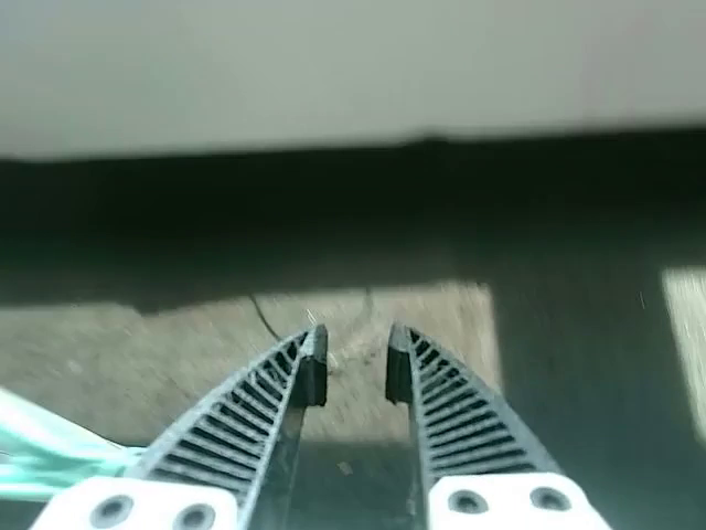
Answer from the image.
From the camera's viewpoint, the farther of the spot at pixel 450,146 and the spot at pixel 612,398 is the spot at pixel 450,146.
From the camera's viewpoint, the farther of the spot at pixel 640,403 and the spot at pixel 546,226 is the spot at pixel 546,226.
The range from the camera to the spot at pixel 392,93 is 40 cm.
